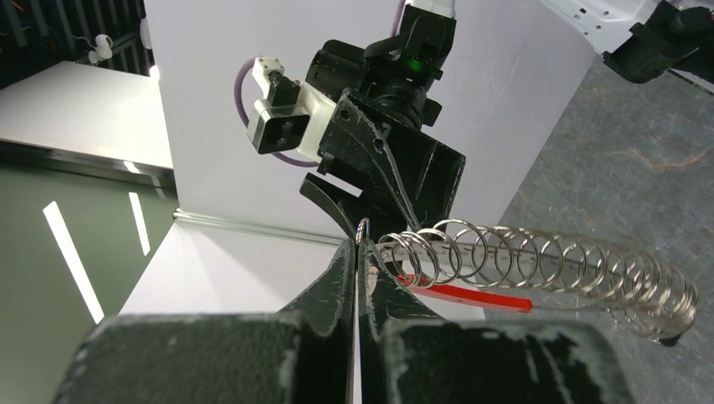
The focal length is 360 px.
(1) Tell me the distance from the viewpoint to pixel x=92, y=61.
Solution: The depth is 2311 millimetres.
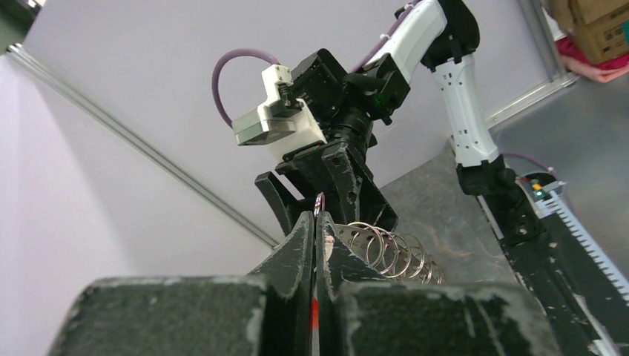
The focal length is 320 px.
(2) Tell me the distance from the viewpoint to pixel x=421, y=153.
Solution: The depth is 946 millimetres.
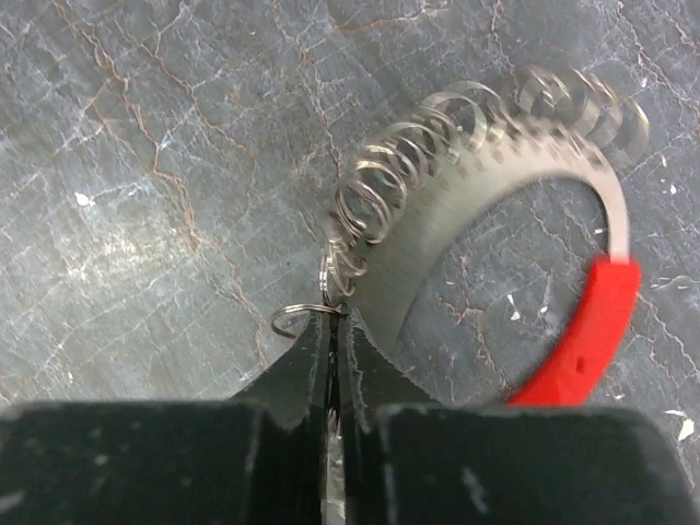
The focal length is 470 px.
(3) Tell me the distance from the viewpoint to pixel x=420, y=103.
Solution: The depth is 166 millimetres.
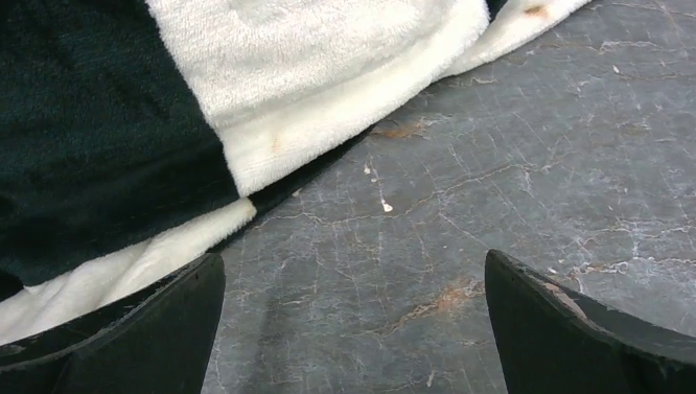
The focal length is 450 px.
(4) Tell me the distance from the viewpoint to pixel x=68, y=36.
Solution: The depth is 153 millimetres.
